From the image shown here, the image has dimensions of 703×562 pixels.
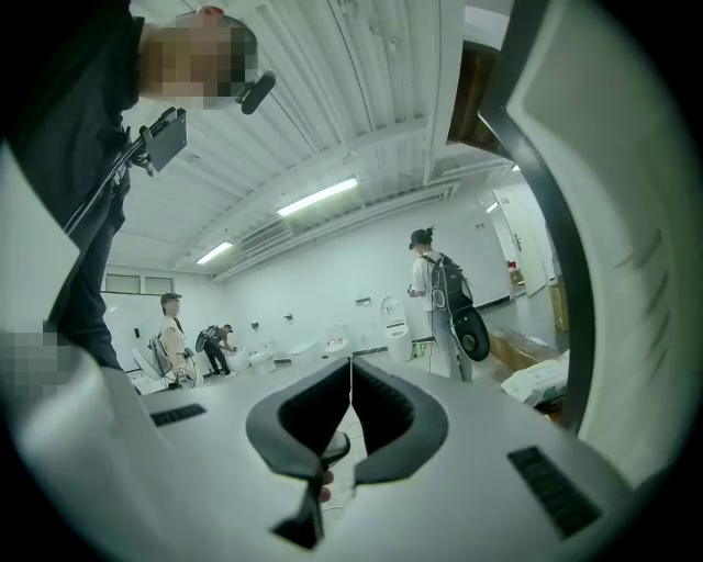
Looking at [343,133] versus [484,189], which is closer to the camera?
[343,133]

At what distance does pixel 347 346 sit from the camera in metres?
2.782

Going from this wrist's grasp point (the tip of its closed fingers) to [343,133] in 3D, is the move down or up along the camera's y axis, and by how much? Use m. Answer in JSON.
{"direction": "up", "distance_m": 1.788}

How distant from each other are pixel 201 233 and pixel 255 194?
5.174ft

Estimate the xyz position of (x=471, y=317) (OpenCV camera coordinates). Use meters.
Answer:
(0.946, 0.294, 1.120)

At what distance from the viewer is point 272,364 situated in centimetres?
330.4

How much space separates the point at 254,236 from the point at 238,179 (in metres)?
1.450

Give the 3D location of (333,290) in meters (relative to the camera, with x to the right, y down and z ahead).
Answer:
(-0.373, 0.211, 3.459)

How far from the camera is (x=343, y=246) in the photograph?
135.71 inches

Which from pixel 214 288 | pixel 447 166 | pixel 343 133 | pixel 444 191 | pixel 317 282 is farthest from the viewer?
pixel 214 288

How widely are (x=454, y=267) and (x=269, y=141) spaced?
2291 millimetres

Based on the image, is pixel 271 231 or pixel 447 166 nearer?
pixel 447 166

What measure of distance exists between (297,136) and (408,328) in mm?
3025

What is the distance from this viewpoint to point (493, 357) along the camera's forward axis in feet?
4.989

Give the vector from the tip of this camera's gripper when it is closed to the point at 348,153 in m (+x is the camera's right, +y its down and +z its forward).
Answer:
(-0.018, -1.417, 1.416)

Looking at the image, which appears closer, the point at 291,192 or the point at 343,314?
the point at 291,192

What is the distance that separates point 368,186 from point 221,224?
262.0 centimetres

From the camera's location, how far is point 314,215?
10.676 ft

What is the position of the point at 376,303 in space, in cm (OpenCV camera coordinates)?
(48.9, 45.3, 319.7)

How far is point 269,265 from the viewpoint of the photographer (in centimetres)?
397.5

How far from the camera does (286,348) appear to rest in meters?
3.745

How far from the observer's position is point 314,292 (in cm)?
357.9

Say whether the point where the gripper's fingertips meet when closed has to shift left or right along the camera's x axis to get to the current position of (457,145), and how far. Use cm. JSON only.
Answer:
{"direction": "right", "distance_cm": 144.8}

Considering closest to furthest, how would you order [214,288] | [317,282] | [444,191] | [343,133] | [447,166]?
[343,133], [447,166], [444,191], [317,282], [214,288]

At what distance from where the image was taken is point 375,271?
323.2 centimetres

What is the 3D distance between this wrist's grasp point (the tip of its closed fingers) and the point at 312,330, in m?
3.715

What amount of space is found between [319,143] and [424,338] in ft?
11.526
